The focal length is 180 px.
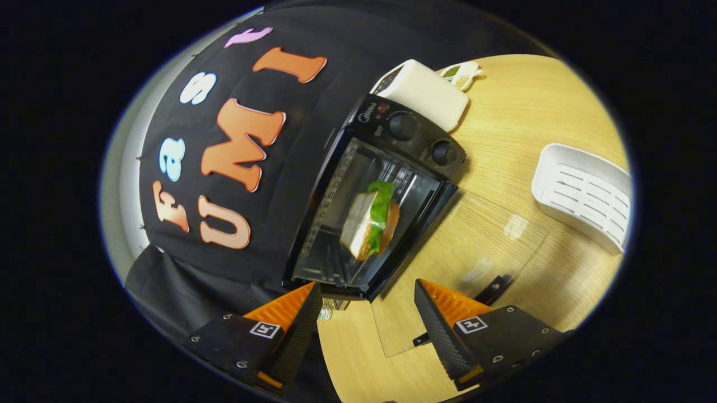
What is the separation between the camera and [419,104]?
262 mm

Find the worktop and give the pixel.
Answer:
(521, 122)

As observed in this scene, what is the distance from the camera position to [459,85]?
28.0 cm

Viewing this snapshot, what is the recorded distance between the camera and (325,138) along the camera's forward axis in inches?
24.01

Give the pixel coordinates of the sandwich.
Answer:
(371, 219)

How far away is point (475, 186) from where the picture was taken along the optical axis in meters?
0.226

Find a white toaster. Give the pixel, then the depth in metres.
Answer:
(428, 92), 0.241 metres

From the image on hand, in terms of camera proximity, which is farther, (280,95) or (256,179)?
(256,179)

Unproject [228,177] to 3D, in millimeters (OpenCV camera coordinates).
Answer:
(-544, -147, 584)

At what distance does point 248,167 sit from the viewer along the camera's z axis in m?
0.591

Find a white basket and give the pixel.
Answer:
(583,196)

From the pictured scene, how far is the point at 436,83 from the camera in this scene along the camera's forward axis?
0.228m

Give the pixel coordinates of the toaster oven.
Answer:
(386, 184)

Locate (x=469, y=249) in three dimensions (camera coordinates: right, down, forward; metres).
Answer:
(0.134, 0.060, 0.201)

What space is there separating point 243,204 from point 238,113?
43.0 centimetres

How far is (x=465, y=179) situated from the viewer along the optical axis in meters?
0.247

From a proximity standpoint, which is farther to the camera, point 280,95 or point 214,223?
point 214,223

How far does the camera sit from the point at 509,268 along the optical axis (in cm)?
14.2

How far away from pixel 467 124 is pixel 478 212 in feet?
0.649

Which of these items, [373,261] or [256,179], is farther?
[256,179]

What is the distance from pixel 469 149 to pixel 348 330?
50.0cm

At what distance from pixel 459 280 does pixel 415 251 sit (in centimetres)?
10.2
